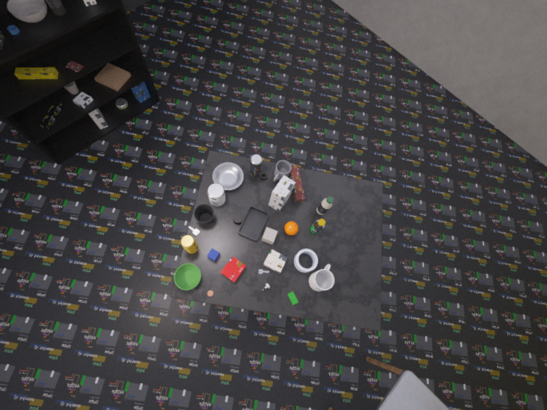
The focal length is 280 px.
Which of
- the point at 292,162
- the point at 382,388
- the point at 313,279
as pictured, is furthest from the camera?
the point at 292,162

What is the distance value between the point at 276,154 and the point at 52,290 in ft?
5.77

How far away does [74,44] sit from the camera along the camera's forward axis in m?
1.75

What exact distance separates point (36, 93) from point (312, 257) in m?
1.79

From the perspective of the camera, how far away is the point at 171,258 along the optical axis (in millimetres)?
1898

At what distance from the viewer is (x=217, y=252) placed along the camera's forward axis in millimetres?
1211

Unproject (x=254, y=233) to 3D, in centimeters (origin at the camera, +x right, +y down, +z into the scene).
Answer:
(-8.6, 13.0, 129.5)

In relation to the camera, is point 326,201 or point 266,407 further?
point 266,407

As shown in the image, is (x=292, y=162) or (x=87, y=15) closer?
(x=87, y=15)

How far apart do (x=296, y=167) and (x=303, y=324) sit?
1.08 meters

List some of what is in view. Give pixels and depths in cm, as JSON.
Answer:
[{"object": "can", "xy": [256, 165], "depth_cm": 127.8}, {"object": "box", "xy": [275, 261], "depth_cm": 123.9}, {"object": "cup", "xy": [204, 214], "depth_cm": 129.8}]

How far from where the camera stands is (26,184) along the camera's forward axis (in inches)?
77.07

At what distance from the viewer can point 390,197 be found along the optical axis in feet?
7.36

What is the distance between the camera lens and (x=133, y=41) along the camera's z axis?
1795mm

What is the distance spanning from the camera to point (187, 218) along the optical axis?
2003 mm

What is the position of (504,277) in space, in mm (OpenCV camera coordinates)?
(1738, 543, 2123)

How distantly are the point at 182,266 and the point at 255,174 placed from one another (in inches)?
21.08

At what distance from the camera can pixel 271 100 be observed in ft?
8.00
